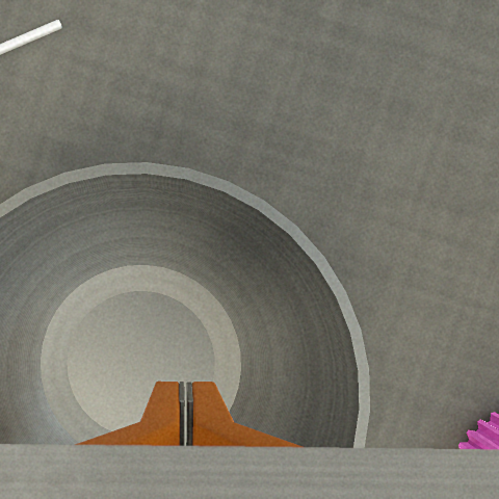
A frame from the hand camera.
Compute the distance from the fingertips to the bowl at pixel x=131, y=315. Approx. 6.4cm
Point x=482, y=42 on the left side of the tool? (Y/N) N
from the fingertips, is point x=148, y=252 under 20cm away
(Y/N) Y
